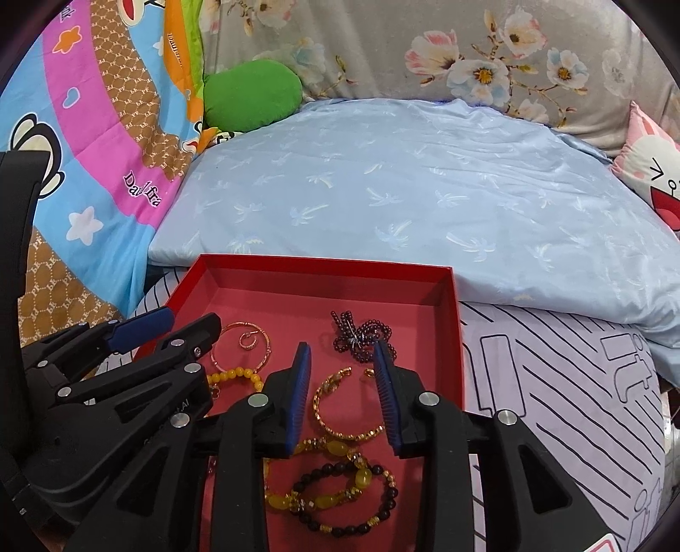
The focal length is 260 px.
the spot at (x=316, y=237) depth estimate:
25.9 centimeters
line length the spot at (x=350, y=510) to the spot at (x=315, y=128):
68.7 centimeters
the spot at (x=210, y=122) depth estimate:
59.7 centimeters
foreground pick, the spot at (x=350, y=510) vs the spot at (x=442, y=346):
the spot at (x=350, y=510)
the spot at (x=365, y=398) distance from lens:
17.9 centimeters
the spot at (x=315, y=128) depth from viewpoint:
55.8 centimeters
